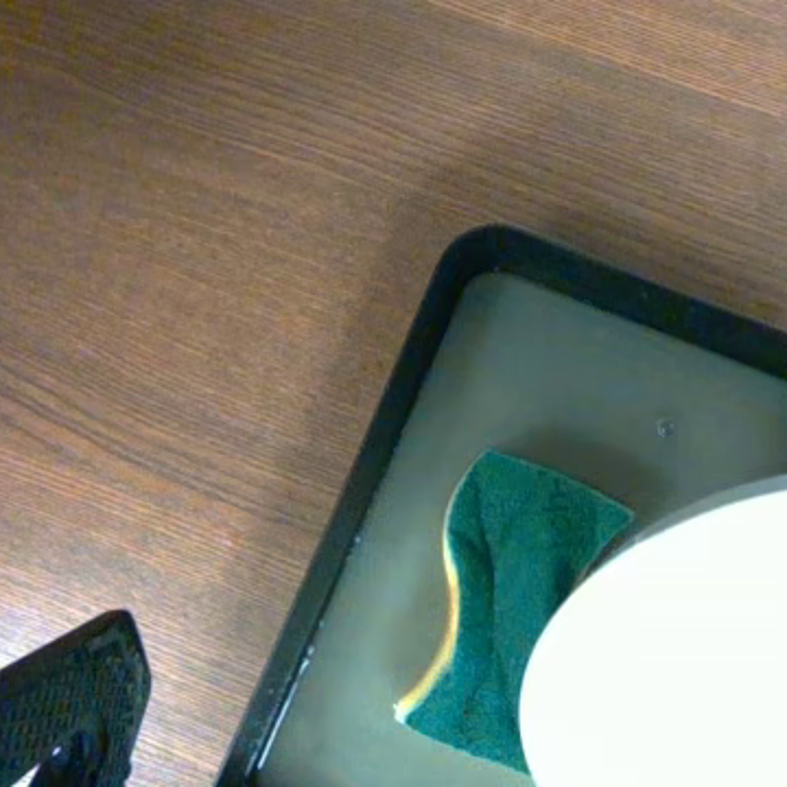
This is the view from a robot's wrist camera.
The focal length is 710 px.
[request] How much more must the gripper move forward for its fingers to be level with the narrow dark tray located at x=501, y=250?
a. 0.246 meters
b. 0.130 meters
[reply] a
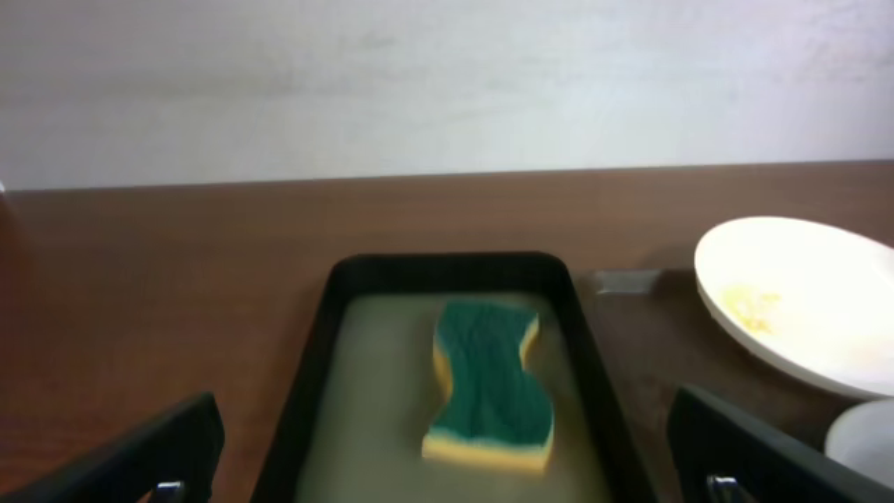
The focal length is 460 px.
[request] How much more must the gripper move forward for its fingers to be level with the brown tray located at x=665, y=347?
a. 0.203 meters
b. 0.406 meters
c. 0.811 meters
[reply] a
